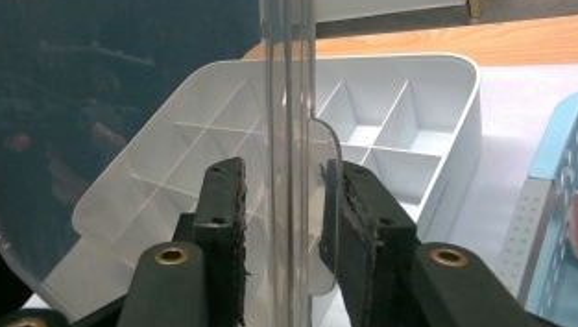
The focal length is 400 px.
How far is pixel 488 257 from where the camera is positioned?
0.273 meters

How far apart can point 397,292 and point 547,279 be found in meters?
0.174

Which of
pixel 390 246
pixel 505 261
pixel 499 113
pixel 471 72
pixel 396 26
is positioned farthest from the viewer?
pixel 396 26

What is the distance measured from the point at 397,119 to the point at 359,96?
0.059m

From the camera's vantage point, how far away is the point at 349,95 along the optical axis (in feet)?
1.248

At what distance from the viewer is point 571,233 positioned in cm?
23.6

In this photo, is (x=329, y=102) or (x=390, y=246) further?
(x=329, y=102)

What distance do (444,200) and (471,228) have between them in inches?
2.04

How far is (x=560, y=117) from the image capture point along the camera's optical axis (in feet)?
0.736

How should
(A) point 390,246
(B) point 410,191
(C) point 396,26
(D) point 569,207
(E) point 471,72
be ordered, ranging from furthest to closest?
1. (C) point 396,26
2. (B) point 410,191
3. (E) point 471,72
4. (D) point 569,207
5. (A) point 390,246

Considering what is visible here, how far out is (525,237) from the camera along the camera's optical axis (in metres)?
0.188

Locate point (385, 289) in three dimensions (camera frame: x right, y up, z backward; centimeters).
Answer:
(1.8, -2.4, -7.8)

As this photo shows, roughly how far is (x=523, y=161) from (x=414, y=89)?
0.095 m

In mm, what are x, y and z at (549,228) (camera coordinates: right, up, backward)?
(132, -33, -218)

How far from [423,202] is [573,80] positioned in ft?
0.702

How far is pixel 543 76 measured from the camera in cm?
35.9

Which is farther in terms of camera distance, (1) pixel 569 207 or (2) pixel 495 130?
(2) pixel 495 130

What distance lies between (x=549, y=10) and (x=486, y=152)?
4.189 feet

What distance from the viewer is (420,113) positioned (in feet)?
1.152

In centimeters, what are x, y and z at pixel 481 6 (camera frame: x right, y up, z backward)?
(65.1, 53.6, -143.7)

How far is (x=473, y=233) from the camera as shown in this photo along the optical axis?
0.942 feet

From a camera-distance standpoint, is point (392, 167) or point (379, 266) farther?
point (392, 167)

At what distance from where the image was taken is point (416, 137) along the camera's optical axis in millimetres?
361
